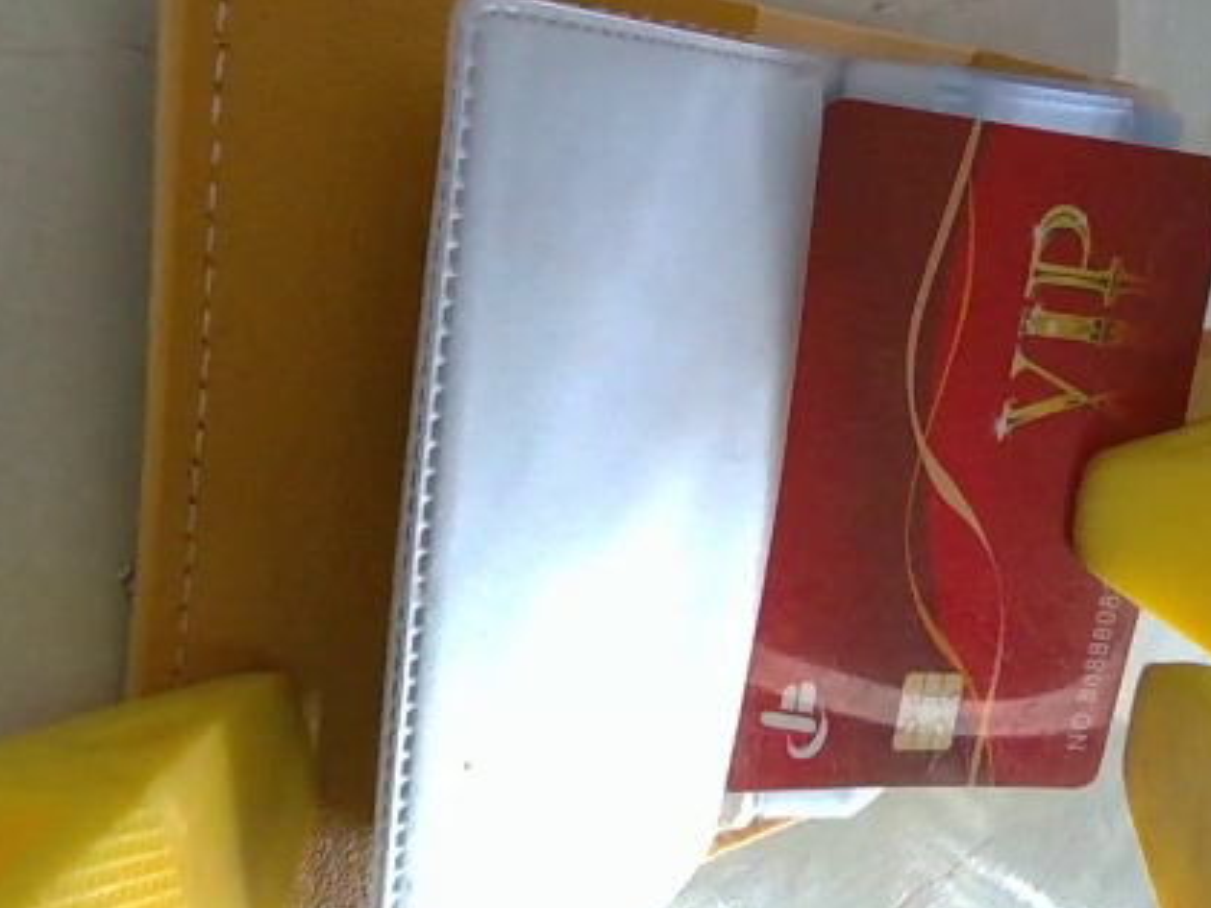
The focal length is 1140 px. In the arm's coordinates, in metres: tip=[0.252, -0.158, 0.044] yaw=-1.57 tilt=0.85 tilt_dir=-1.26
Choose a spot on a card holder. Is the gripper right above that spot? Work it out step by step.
Card holder: pixel (286, 298)
Spot straight below the gripper: (571, 654)
Offset right in the image ≈ -0.022 m
Offset up in the image ≈ 0.037 m
Image right, in the arm's axes = (cos(yaw), sin(yaw)) = (cos(-1.57), sin(-1.57)) = (0.001, -1.000)
Image up, in the arm's axes = (-sin(yaw), cos(yaw)) = (1.000, 0.001)
Move = offset right * image right + offset up * image up = -0.022 * (0.001, -1.000) + 0.037 * (1.000, 0.001) = (0.037, 0.022) m
Target = tip + move = (0.252, -0.158) + (0.037, 0.022) = (0.289, -0.136) m
Length of the move = sqrt(0.037^2 + 0.022^2) = 0.043 m
Lined up (within 0.02 m)? 0.043 >= 0.02, so no
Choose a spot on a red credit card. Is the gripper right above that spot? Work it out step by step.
Red credit card: pixel (978, 442)
Spot straight below the gripper: (571, 654)
Offset right in the image ≈ 0.055 m
Offset up in the image ≈ 0.008 m
Image right, in the arm's axes = (cos(yaw), sin(yaw)) = (cos(-1.57), sin(-1.57)) = (0.001, -1.000)
Image up, in the arm's axes = (-sin(yaw), cos(yaw)) = (1.000, 0.001)
Move = offset right * image right + offset up * image up = 0.055 * (0.001, -1.000) + 0.008 * (1.000, 0.001) = (0.008, -0.055) m
Target = tip + move = (0.252, -0.158) + (0.008, -0.055) = (0.260, -0.213) m
Length of the move = sqrt(0.008^2 + (-0.055)^2) = 0.056 m
Lined up (within 0.02 m)? 0.056 >= 0.02, so no
